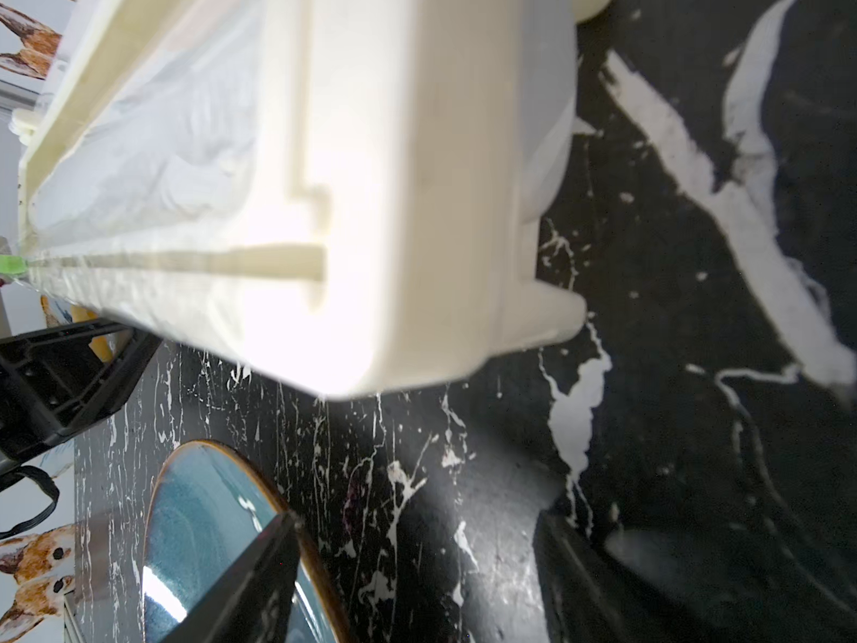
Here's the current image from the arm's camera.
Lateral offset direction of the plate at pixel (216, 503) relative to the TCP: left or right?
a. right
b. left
b
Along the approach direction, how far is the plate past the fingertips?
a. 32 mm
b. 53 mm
b
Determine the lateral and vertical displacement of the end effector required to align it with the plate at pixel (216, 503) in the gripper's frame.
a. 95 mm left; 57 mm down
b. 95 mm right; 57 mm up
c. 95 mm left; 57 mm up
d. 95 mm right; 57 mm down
a
